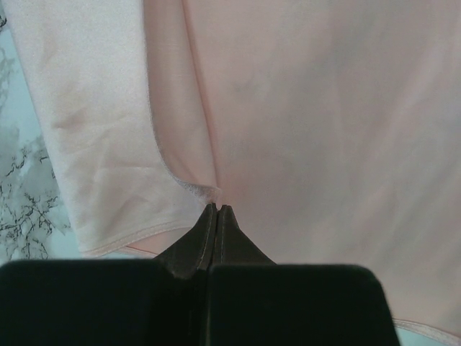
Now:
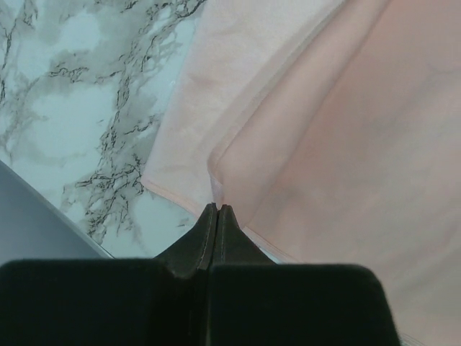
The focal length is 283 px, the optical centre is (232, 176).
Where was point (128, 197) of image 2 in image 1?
[41, 239]
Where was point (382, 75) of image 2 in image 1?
[234, 24]
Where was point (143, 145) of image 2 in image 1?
[29, 181]
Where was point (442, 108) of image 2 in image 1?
[314, 43]
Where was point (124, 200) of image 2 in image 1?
[39, 244]
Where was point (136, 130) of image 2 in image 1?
[15, 168]
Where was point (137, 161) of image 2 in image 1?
[32, 200]
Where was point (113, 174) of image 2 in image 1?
[16, 221]
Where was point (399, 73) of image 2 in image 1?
[251, 16]
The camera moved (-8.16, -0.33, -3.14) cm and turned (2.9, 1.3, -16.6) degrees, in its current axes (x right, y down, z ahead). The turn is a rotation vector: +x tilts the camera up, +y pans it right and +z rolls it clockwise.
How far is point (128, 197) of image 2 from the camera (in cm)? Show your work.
Same point in image 1: (41, 239)
Lens distortion: small
Without the rotation = (41, 239) rotated by (-2.9, -1.3, 16.6) degrees = (18, 195)
Disparity in x = 18 - 128 = -110 px
Pixels from centre = 18 - 232 = -214 px
Depth = (focal length · move right - pixels from centre · move ahead) / disparity = (283 · (-8.16) - (-214) · (-3.14)) / (-110) = (-2309.28 - 671.96) / (-110) = -2981.24 / (-110) = 27.1 cm
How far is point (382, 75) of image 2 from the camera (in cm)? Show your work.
Same point in image 1: (234, 24)
Lens distortion: small
Without the rotation = (234, 24) rotated by (-2.9, -1.3, 16.6) degrees = (268, 48)
Disparity in x = 268 - 382 = -114 px
Pixels from centre = 268 - 232 = 36 px
Depth = (focal length · move right - pixels from centre · move ahead) / disparity = (283 · (-8.16) - 36 · (-3.14)) / (-114) = (-2309.28 - (-113.04)) / (-114) = -2196.24 / (-114) = 19.3 cm
